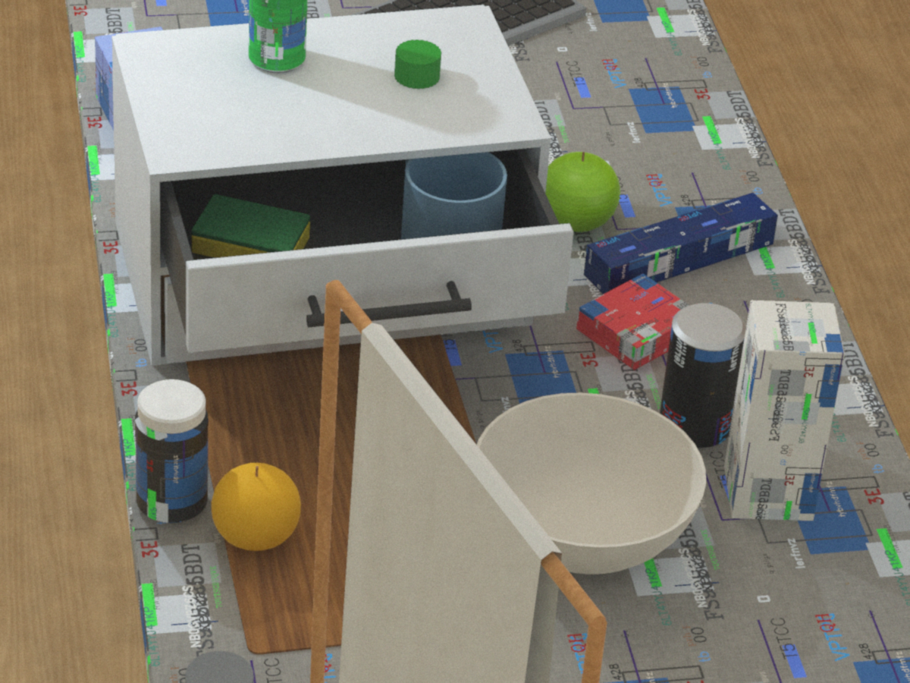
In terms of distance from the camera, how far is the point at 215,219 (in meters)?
2.52

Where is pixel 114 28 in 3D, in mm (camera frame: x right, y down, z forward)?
(-366, -336, 3017)

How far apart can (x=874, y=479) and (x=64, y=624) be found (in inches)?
53.36

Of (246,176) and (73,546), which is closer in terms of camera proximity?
(246,176)

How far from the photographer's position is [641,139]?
2913mm

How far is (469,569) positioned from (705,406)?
0.69 metres

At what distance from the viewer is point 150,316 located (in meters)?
2.55

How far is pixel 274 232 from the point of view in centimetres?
251.2

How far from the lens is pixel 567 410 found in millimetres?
2464

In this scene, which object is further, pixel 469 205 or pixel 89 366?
pixel 89 366

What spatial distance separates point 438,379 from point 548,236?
219mm

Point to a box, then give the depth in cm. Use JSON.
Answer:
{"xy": [783, 410], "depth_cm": 238.4}

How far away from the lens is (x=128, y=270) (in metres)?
2.68

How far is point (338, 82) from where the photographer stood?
2.58 metres

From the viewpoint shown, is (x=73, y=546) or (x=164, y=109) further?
(x=73, y=546)

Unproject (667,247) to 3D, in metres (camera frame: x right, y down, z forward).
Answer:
(0.205, -0.090, 2.704)

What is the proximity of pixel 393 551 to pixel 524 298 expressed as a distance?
55.9 centimetres

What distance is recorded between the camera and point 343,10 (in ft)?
10.08

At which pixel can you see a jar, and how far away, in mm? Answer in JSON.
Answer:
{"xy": [171, 451], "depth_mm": 2354}
